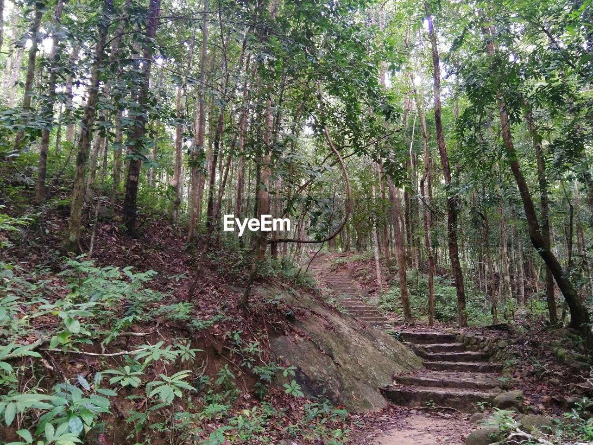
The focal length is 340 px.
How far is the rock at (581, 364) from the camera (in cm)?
656.2
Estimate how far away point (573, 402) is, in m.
5.734
